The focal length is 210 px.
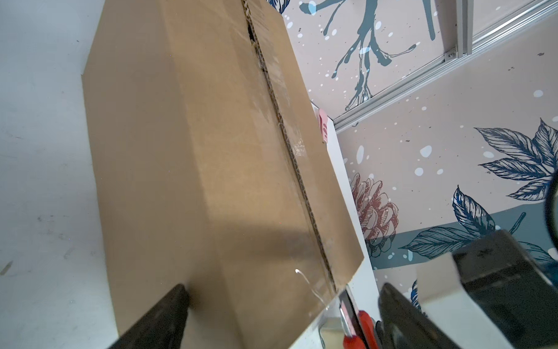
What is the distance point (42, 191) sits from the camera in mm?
164

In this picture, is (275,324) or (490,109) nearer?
(275,324)

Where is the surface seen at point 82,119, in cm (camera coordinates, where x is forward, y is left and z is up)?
(19.9, 18.5, 4.8)

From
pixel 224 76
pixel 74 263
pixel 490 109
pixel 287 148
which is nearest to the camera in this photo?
pixel 224 76

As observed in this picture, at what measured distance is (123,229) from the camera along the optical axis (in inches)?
5.78

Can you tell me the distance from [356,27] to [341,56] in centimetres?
8.0

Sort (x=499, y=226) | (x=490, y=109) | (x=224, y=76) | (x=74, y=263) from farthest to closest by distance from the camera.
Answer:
(x=490, y=109) → (x=499, y=226) → (x=74, y=263) → (x=224, y=76)

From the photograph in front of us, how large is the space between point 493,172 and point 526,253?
62.4 cm

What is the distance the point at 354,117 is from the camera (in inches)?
31.48

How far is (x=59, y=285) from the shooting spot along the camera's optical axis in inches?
6.08

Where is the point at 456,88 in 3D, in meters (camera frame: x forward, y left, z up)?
(0.606, -0.527, 0.240)

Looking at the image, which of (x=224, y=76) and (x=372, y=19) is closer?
(x=224, y=76)

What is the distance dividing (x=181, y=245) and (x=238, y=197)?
33mm

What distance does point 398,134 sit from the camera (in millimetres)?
690

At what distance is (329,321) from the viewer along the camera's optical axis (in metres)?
0.354

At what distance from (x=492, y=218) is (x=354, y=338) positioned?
0.608 metres

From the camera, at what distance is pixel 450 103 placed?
0.607 m

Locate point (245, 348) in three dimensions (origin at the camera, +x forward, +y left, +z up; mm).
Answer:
(77, 12, -60)

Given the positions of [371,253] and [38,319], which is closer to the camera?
[38,319]

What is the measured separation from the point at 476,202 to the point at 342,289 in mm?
612

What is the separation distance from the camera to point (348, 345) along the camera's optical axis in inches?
4.90

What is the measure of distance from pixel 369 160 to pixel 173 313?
0.762 metres

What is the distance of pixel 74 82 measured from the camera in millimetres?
203
